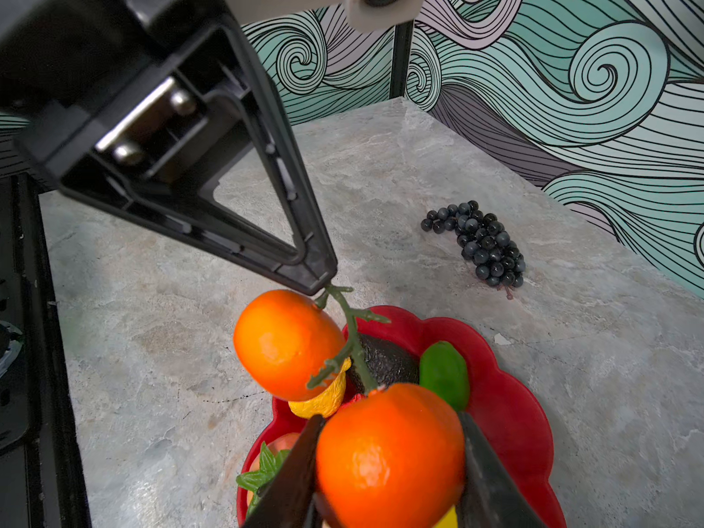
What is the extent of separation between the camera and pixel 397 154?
23.12 inches

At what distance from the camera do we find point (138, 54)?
0.084m

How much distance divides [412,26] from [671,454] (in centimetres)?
83.1

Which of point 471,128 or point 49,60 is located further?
point 471,128

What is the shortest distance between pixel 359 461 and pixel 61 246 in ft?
1.724

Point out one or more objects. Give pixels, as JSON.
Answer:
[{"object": "green stem", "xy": [353, 341]}]

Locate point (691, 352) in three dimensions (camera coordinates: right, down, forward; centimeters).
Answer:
(43.8, 10.8, 33.1)

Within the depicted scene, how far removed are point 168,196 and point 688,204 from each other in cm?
62.3

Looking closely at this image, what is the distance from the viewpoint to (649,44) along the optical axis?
1.161 ft

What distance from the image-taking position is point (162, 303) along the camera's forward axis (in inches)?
15.09

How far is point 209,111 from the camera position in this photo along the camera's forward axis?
9.5 cm

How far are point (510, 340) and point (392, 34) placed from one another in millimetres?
693

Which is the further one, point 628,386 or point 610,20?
point 610,20

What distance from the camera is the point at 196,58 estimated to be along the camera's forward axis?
86mm

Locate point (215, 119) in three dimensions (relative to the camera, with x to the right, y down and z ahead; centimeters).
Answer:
(-4.2, -4.2, 9.8)

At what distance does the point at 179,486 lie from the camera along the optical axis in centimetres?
27.5

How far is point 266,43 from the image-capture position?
572 millimetres

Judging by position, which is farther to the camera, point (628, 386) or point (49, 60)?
point (628, 386)
